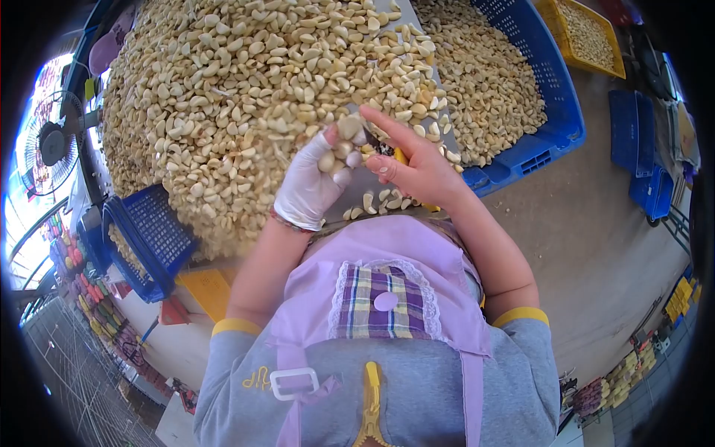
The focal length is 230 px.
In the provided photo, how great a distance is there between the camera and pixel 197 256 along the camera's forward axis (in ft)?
1.619

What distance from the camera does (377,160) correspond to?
223 mm

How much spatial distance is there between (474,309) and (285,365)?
181 millimetres

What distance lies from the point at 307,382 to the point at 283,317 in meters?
0.067

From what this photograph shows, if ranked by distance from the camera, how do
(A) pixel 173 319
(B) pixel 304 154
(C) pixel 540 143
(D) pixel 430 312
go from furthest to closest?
(A) pixel 173 319
(C) pixel 540 143
(B) pixel 304 154
(D) pixel 430 312

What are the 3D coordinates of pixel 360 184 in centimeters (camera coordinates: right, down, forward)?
(0.4, -7.9, 42.7)

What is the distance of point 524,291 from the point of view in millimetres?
260

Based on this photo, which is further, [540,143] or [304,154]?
[540,143]

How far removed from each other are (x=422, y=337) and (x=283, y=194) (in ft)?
0.719

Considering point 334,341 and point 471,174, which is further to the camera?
point 471,174

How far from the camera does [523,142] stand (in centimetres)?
44.5

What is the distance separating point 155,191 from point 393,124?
0.503 meters

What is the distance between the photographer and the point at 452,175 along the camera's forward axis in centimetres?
23.3

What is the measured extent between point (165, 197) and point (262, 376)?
1.421ft

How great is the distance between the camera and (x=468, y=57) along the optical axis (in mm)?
388

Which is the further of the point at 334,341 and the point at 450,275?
the point at 450,275

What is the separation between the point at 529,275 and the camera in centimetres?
26.5

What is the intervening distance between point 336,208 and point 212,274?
108.6 cm

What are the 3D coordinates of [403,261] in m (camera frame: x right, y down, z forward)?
(0.051, 0.039, 0.251)

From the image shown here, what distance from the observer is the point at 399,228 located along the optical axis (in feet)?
0.918

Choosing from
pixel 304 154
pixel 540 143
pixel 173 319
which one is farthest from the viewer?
pixel 173 319

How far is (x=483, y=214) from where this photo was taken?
9.99 inches

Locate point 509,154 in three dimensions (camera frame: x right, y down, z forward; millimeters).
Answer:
(364, -173, 442)
